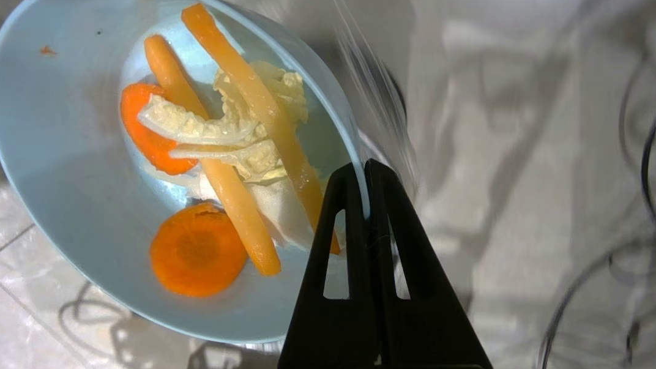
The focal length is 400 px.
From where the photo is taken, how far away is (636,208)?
1.832 feet

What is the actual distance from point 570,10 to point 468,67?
0.435 ft

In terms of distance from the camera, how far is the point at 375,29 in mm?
511

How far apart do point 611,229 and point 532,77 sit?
0.267 metres

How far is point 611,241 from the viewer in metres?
0.581

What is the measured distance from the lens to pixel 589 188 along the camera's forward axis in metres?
0.557

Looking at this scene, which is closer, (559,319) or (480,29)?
(480,29)

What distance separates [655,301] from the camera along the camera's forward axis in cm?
60.6

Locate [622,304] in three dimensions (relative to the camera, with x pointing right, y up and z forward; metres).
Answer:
(0.470, -0.192, 0.615)

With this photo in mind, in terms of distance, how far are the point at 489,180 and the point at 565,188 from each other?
0.357 ft

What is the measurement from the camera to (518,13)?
485 millimetres

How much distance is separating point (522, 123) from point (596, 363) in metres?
0.458

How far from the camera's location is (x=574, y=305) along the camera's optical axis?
626mm

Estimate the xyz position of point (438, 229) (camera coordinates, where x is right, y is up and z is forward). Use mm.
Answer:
(171, -71, 609)

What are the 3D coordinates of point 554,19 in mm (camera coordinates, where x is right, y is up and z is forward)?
(280, 204, 482)

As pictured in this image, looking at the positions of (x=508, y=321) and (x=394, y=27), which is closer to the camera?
(x=394, y=27)

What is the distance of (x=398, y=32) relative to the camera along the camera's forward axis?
1.672 feet

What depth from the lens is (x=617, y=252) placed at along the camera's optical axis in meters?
0.586

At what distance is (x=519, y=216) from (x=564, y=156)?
0.346 feet

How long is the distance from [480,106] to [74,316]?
82.1cm
